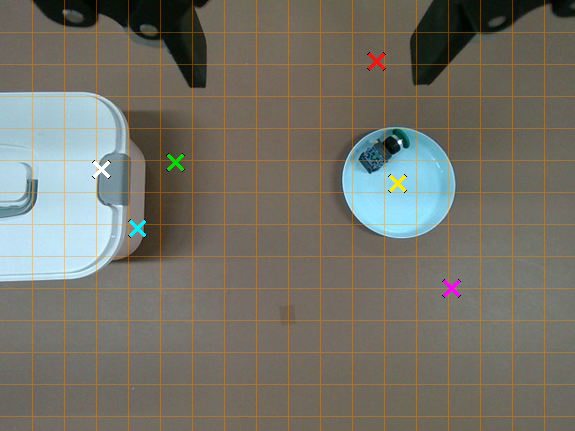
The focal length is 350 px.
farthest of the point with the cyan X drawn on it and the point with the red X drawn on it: The point with the red X drawn on it
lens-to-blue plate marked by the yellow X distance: 59cm
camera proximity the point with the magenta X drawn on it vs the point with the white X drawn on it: The point with the white X drawn on it
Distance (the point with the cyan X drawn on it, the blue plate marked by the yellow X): 42cm
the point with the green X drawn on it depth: 59cm
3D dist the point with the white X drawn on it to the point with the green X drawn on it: 17cm
